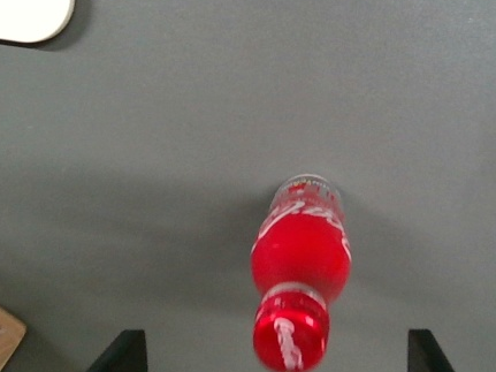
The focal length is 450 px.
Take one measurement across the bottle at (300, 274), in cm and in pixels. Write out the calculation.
Physical size ~ 4.6 cm
Edge pixels: (252, 274), (348, 274)
Apparent size = 348 - 252 = 96 px
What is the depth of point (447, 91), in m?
0.308
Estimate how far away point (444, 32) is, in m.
0.300
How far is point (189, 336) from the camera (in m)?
0.360
